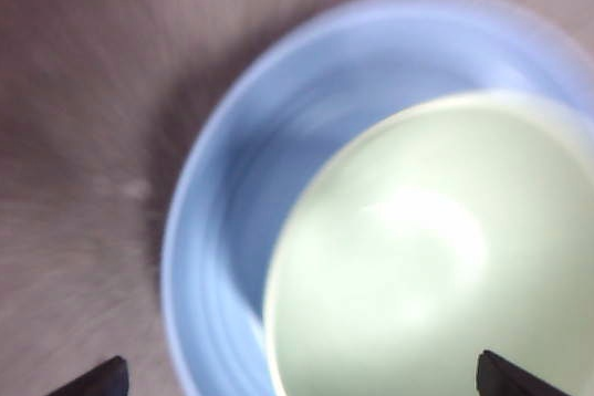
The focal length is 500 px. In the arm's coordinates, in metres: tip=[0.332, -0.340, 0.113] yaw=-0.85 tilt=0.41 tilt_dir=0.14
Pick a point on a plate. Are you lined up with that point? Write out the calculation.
Plate: pixel (209, 269)
Where the gripper would land: (278, 335)
Gap right in the image ~ -0.021 m
Gap up in the image ~ 0.020 m
Image right, in the arm's axes = (cos(yaw), sin(yaw)) = (cos(-0.85), sin(-0.85)) = (0.660, -0.751)
Image up, in the arm's axes = (-sin(yaw), cos(yaw)) = (0.751, 0.660)
Move = gap right * image right + gap up * image up = -0.021 * (0.660, -0.751) + 0.020 * (0.751, 0.660) = (0.001, 0.029) m
New position = tip + move = (0.332, -0.340) + (0.001, 0.029) = (0.333, -0.311) m
Distance to move = sqrt(0.001**2 + 0.029**2) = 0.029 m
Lined up (within 0.02 m)? 0.029 >= 0.02, so no
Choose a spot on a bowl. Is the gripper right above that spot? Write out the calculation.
Bowl: pixel (440, 292)
Where the gripper would land: (278, 335)
Gap right in the image ~ 0.081 m
Gap up in the image ~ 0.006 m
Image right, in the arm's axes = (cos(yaw), sin(yaw)) = (cos(-0.85), sin(-0.85)) = (0.660, -0.751)
Image up, in the arm's axes = (-sin(yaw), cos(yaw)) = (0.751, 0.660)
Move = gap right * image right + gap up * image up = 0.081 * (0.660, -0.751) + 0.006 * (0.751, 0.660) = (0.058, -0.057) m
New position = tip + move = (0.332, -0.340) + (0.058, -0.057) = (0.390, -0.397) m
Distance to move = sqrt(0.058**2 + (-0.057)**2) = 0.081 m
Lined up (within 0.02 m)? 0.081 >= 0.02, so no
